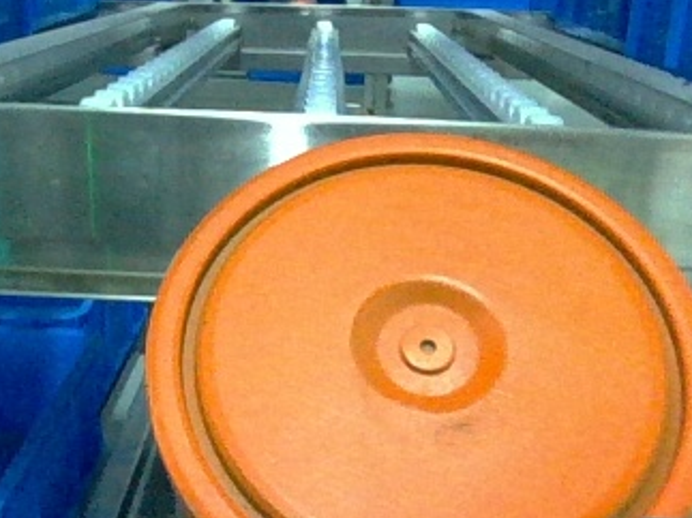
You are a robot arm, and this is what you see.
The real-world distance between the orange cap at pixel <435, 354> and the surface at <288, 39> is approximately 127 cm.
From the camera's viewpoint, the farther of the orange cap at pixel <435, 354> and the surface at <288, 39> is the surface at <288, 39>.
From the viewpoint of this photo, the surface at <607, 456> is 7 cm away.
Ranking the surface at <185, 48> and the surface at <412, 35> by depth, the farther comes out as the surface at <412, 35>.
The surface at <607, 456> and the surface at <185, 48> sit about 90 cm from each other.
